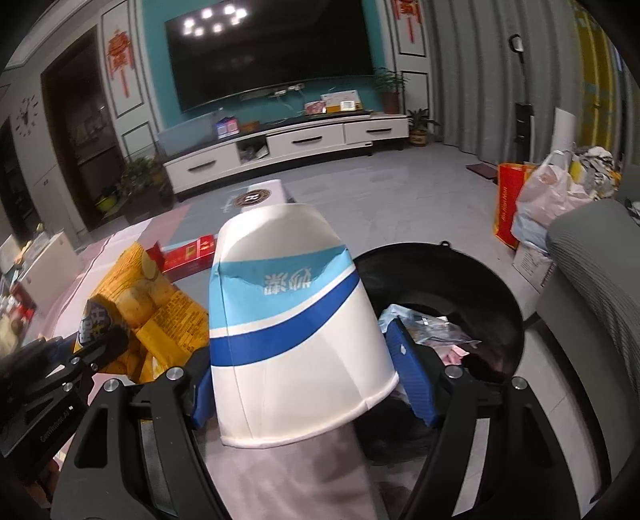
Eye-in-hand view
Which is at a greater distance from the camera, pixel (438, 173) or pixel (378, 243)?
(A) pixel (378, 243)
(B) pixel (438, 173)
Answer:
(B) pixel (438, 173)
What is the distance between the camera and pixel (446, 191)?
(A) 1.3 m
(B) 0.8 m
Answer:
(A) 1.3 m
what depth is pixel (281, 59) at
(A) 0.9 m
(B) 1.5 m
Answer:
(B) 1.5 m
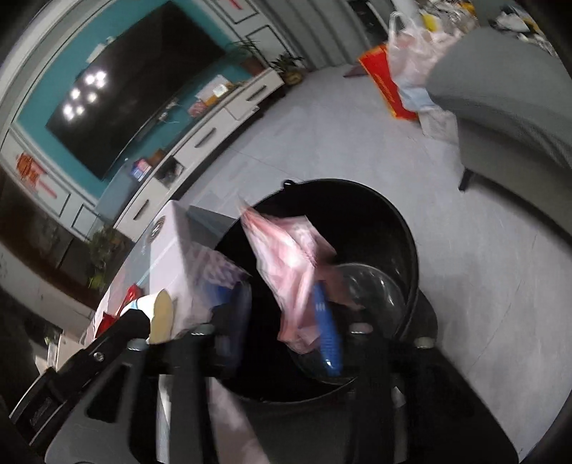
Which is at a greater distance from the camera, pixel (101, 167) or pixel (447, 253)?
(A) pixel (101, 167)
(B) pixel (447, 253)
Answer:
(A) pixel (101, 167)
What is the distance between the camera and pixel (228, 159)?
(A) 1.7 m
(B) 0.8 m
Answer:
(A) 1.7 m
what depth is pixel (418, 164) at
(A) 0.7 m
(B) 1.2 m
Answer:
(A) 0.7 m
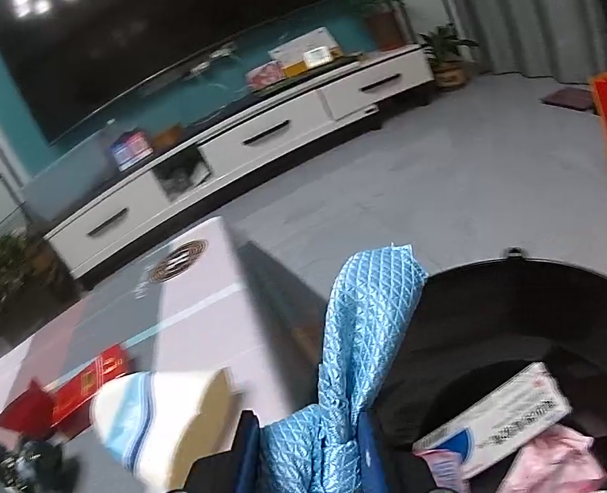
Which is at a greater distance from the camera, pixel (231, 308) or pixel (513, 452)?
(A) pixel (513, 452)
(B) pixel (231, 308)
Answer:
(B) pixel (231, 308)
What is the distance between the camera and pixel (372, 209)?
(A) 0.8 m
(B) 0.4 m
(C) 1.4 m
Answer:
(C) 1.4 m
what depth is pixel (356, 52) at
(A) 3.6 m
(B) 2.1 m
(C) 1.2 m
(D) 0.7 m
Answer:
(B) 2.1 m
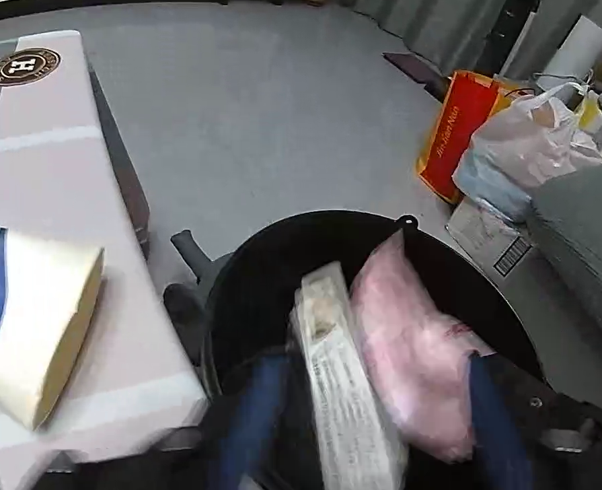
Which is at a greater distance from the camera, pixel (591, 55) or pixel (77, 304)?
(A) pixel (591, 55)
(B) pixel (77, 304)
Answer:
(A) pixel (591, 55)
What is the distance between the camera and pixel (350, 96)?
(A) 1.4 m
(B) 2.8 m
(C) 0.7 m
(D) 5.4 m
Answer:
(A) 1.4 m
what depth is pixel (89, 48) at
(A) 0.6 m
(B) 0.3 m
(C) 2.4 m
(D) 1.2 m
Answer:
(D) 1.2 m
